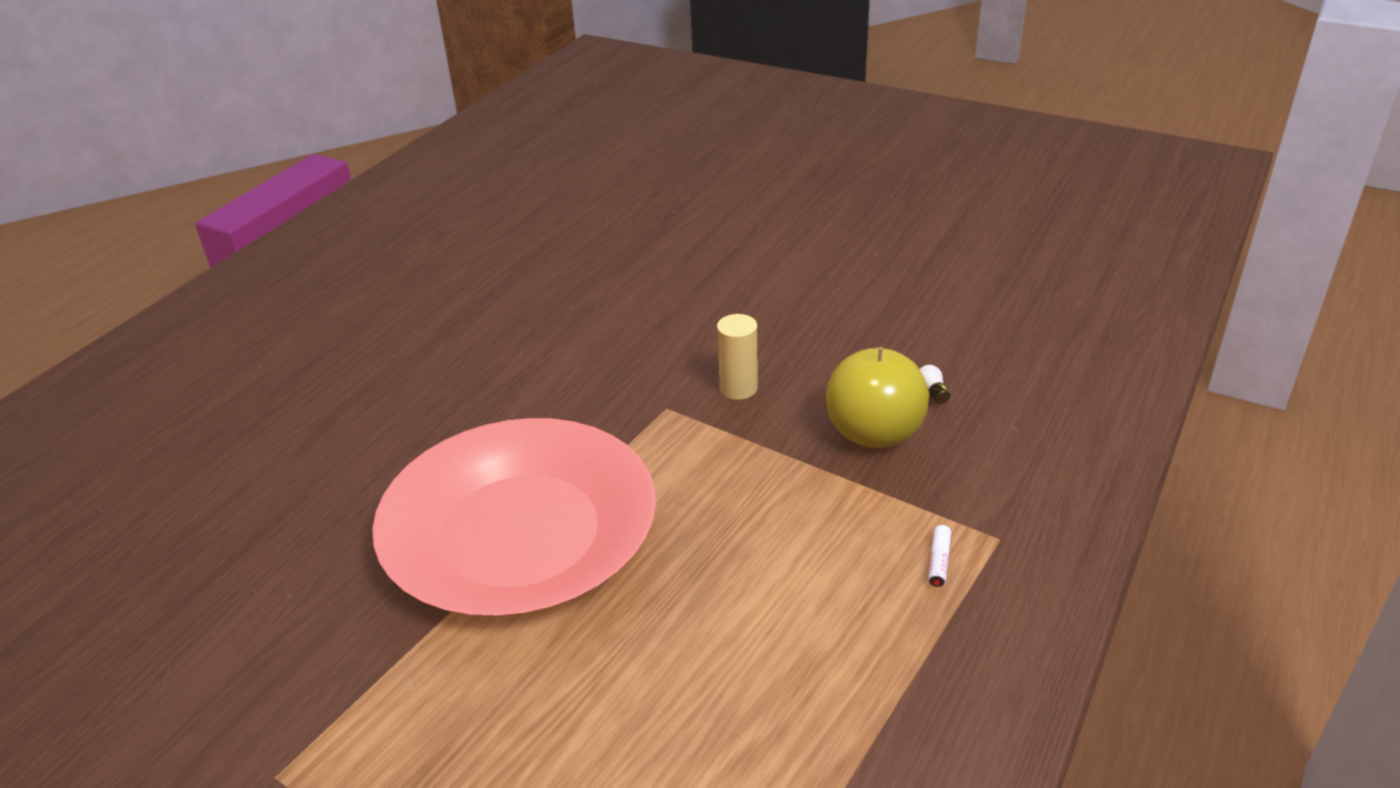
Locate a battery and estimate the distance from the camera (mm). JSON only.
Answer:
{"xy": [939, 556], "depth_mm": 705}

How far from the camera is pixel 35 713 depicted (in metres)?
0.652

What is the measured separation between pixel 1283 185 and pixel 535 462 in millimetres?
1635

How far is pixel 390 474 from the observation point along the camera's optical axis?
802 mm

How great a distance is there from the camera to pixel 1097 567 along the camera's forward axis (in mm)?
708

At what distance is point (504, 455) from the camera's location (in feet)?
2.607

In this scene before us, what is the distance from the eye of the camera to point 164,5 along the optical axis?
2842 millimetres

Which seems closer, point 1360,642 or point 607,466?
point 607,466

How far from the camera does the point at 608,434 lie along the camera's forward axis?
0.790 metres

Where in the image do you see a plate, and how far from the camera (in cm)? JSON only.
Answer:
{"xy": [514, 516], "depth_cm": 75.7}

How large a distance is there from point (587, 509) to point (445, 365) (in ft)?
0.701

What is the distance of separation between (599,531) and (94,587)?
1.054 feet

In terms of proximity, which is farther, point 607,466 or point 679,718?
point 607,466

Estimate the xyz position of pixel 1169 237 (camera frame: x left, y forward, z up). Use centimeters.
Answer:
(-41.3, 100.9, 13.8)

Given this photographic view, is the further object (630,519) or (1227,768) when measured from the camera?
(1227,768)

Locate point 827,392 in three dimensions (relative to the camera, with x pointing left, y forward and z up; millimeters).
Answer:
(-88, 793, 1)

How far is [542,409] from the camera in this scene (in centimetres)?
85.3

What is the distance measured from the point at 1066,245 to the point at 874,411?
1.142 feet

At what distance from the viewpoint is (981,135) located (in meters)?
1.181
